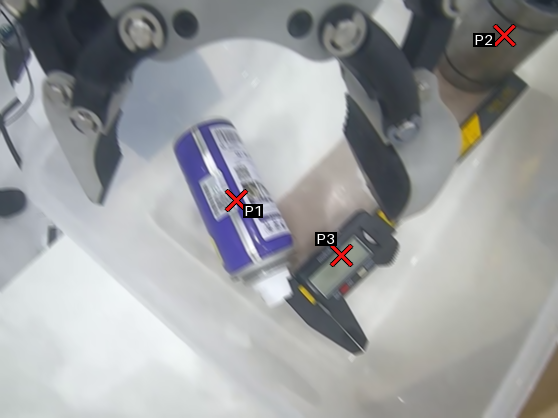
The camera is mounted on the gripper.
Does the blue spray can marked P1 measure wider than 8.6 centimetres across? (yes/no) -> no
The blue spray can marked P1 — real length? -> about 11.2 centimetres
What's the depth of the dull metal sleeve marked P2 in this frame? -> about 14.7 centimetres
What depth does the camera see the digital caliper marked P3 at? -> about 16.6 centimetres
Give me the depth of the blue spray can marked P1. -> about 14.9 centimetres
